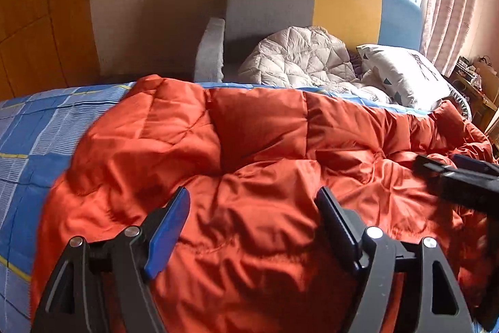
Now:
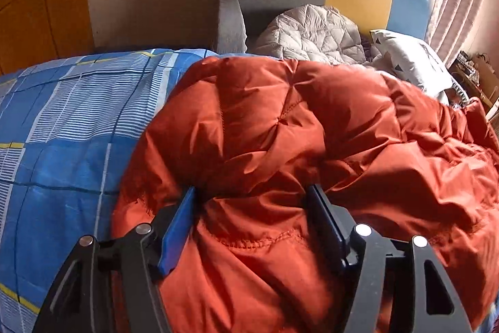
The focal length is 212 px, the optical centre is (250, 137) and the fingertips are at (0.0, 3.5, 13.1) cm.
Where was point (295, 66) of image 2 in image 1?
[213, 92]
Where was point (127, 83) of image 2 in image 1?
[105, 111]
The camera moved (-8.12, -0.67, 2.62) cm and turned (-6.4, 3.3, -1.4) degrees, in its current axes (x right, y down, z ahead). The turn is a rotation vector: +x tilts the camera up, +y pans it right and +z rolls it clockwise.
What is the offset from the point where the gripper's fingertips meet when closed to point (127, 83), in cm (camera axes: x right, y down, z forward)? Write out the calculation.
Match in image 1: (105, 111)
Lens distortion: too large to triangulate
Depth ≈ 20.7 cm
Right of the camera ≈ -14.1 cm
Down from the camera ≈ -6.2 cm
Offset = (right, down, depth) − fingertips = (-14.1, -6.2, 20.7) − (0.0, 3.5, 13.1) = (-14.1, -9.7, 7.6) cm
Between the fingers? no
